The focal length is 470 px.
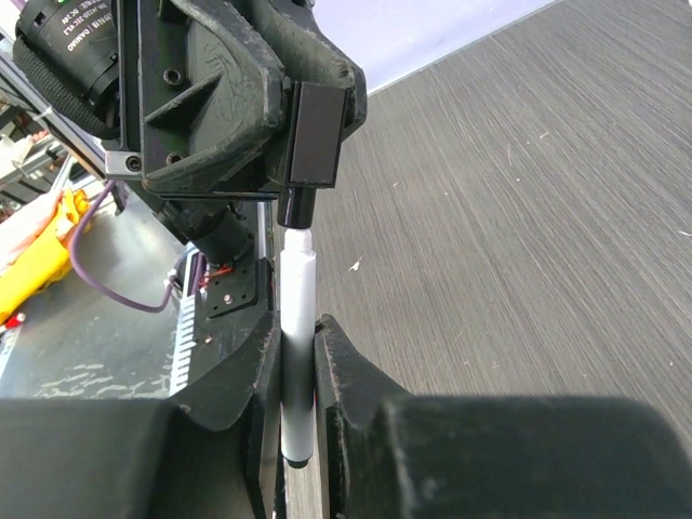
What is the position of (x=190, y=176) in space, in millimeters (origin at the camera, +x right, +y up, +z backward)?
(-49, 26, -144)

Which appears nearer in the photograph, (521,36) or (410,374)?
(410,374)

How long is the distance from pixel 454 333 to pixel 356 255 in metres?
0.151

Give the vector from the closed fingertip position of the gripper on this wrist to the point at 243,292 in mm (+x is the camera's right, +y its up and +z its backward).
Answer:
(-104, -19, -391)

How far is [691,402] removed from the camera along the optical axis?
12.51 inches

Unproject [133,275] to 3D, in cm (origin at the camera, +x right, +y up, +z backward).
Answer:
(-32.3, -2.4, -68.5)

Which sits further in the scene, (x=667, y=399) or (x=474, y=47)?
(x=474, y=47)

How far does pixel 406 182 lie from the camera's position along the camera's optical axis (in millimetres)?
563

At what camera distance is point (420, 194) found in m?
0.540

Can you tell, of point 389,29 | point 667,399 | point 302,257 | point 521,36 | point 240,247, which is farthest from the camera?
point 389,29

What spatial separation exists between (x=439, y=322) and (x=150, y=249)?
483mm

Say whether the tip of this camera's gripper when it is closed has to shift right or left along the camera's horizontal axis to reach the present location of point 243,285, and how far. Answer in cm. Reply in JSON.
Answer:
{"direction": "left", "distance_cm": 10.6}

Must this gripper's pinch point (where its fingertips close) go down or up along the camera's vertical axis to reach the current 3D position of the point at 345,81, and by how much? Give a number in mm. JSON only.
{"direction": "up", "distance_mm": 61}

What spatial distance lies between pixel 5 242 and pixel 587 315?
35.18 inches

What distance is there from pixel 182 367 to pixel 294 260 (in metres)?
0.453

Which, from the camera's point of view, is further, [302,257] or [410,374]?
[410,374]

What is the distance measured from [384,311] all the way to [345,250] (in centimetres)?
10.3

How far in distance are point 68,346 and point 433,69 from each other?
2.163 ft

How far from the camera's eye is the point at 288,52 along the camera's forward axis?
130 millimetres

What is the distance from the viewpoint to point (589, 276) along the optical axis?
1.310ft

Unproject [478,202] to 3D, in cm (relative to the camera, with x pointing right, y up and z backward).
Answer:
(13.6, 5.8, -49.7)

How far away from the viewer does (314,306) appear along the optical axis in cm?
12.3

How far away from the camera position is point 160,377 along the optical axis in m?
0.520

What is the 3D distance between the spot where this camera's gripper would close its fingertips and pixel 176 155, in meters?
0.070

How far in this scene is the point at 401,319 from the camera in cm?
44.5

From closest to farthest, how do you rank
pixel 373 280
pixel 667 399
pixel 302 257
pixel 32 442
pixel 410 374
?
pixel 32 442 < pixel 302 257 < pixel 667 399 < pixel 410 374 < pixel 373 280

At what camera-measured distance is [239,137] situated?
11.1 centimetres
